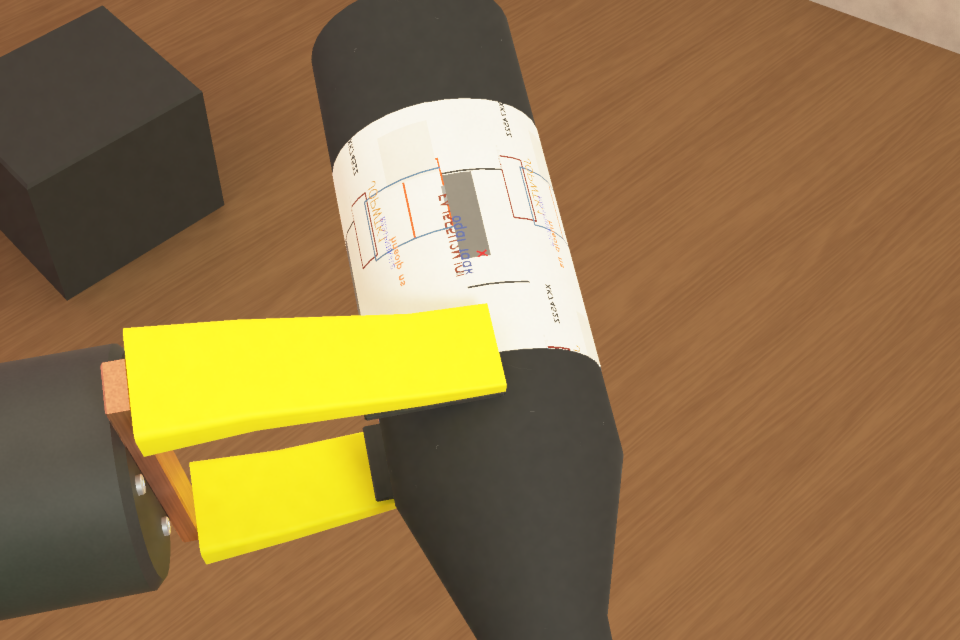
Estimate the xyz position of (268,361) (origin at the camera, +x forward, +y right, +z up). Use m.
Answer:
(0.308, -0.048, -0.009)

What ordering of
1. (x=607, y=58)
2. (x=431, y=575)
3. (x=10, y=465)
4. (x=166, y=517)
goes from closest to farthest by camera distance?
1. (x=10, y=465)
2. (x=166, y=517)
3. (x=431, y=575)
4. (x=607, y=58)

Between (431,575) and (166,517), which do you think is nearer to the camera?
(166,517)

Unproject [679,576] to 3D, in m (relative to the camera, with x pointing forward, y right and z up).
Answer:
(1.625, 0.240, -0.309)

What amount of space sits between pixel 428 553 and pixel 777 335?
1575mm

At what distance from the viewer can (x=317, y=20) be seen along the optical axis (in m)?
2.24

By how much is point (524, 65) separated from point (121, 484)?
192.3 centimetres

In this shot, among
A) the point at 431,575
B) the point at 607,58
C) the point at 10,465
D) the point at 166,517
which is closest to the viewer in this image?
the point at 10,465

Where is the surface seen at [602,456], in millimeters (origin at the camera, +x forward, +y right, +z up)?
(330, 30, -33)

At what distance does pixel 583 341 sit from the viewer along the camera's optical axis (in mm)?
345

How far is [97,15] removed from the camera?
6.183 feet

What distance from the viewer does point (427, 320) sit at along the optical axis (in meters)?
0.32

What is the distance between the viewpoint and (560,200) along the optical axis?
1998 mm

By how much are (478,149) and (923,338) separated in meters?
1.62

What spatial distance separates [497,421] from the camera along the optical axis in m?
0.32

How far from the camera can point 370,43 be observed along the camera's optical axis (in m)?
0.37

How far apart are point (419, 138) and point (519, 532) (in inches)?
4.25

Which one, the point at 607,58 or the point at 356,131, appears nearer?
the point at 356,131

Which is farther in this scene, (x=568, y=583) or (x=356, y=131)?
(x=356, y=131)

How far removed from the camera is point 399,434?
335mm

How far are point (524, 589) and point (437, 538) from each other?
26 mm

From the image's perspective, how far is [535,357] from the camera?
0.33 meters

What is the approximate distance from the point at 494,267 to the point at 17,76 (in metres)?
1.62
